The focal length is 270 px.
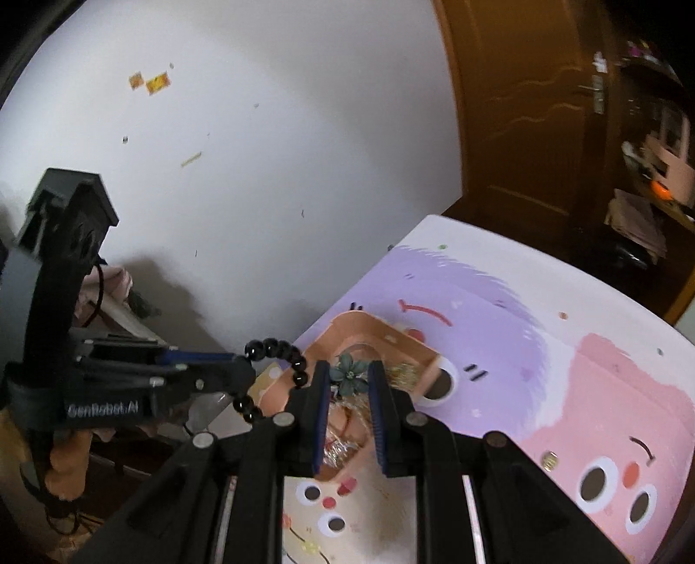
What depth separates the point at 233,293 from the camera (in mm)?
810

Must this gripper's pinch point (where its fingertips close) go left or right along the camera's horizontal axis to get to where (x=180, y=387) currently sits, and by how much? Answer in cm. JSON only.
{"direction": "left", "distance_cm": 8.1}

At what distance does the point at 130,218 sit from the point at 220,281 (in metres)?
0.353

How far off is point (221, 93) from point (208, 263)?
0.501m

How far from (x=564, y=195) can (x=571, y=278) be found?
45.95 inches

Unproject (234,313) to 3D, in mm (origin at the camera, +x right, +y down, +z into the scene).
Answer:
(-386, 48, 844)

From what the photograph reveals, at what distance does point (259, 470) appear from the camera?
5.6 centimetres

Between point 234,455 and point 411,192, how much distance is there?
128.8cm

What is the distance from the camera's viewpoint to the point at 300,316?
42.00 inches

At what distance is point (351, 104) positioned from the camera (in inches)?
29.52

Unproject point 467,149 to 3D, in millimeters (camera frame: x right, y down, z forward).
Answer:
(700, -887, 1273)

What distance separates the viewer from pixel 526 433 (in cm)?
21.0

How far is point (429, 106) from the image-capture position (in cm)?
98.4

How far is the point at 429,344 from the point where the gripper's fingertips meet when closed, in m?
0.213

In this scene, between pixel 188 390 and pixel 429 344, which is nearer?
pixel 188 390

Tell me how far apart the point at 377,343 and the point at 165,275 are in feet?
2.105

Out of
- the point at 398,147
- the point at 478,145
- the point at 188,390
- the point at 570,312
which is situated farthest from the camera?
the point at 478,145

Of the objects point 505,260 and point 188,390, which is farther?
point 505,260

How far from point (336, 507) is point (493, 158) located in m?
1.634

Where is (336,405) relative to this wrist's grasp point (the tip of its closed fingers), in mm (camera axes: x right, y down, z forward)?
(-14, 86, 159)

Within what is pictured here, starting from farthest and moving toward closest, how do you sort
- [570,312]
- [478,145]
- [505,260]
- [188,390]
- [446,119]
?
1. [478,145]
2. [446,119]
3. [505,260]
4. [570,312]
5. [188,390]

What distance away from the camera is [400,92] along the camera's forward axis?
84.3cm

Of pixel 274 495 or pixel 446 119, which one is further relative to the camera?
pixel 446 119

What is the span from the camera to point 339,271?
1.104 m

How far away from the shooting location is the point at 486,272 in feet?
1.198

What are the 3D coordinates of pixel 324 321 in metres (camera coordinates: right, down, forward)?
(-0.034, 0.032, 0.383)

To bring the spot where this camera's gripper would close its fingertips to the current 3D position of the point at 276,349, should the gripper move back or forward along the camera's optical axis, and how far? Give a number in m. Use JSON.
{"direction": "forward", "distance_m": 0.054}
